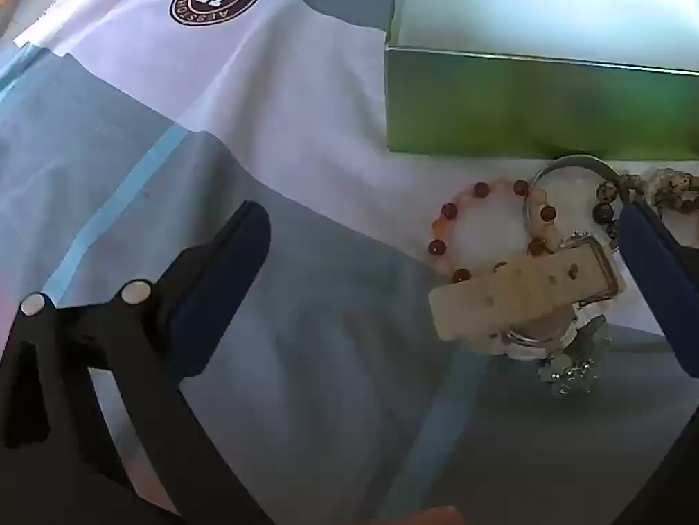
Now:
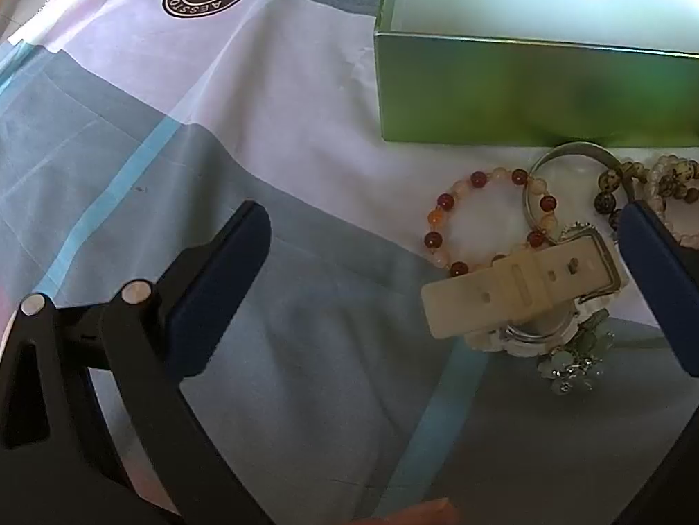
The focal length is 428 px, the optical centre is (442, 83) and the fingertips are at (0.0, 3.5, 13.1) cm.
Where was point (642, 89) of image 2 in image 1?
[640, 104]
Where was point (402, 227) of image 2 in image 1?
[407, 234]
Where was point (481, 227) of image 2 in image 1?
[483, 236]
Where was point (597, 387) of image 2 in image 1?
[594, 390]
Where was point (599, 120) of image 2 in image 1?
[598, 134]
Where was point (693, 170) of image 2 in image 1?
[688, 182]
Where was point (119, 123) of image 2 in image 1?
[126, 128]
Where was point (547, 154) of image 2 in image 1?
[547, 166]
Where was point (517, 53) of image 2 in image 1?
[520, 69]
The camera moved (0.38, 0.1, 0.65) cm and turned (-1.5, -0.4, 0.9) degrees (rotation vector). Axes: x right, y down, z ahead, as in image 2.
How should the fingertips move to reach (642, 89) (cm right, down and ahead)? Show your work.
Same point in image 1: (640, 104)
Lens distortion: too large to triangulate
Depth by eye ≈ 18.5 cm
Right of the camera ≈ 9.4 cm
Down from the camera ≈ 0.2 cm
From the fingertips = (right, down, depth) − fingertips = (9.4, 0.2, 18.5) − (0.0, 3.5, 13.1) = (9.4, -3.3, 5.4) cm
Would closing now pinch that exact spot? no
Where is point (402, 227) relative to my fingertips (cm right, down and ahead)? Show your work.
Same point in image 1: (407, 234)
Lens distortion: too large to triangulate
Depth by eye ≈ 18.4 cm
Right of the camera ≈ -1.8 cm
Down from the camera ≈ 6.4 cm
From the fingertips = (right, down, depth) − fingertips = (-1.8, 6.4, 18.4) − (0.0, 3.5, 13.1) = (-1.8, 2.9, 5.3) cm
Would closing now pinch that exact spot? no
